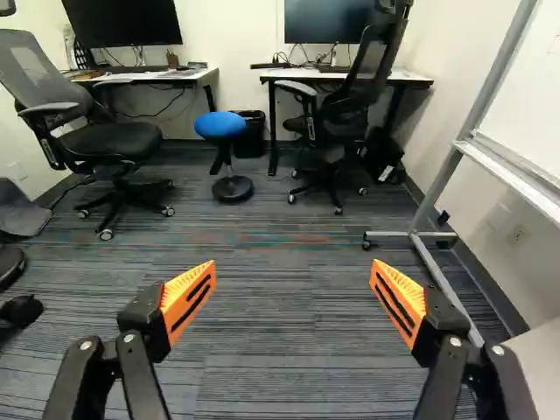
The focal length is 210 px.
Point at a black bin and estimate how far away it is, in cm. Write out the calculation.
Pixel: (249, 144)
Opposite edges: (248, 110), (248, 157)
Apparent span = 157 - 110 = 47 px
Real span ~ 45.6 cm
Depth = focal length * real span / apparent span = 210 * 45.6 / 47 = 203.7 cm
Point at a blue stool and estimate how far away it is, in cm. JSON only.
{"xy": [220, 129], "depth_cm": 124.1}
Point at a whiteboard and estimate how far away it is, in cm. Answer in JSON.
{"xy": [521, 120], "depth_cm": 63.4}
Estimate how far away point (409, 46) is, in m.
1.71
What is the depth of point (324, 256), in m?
1.24
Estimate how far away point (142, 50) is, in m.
1.73
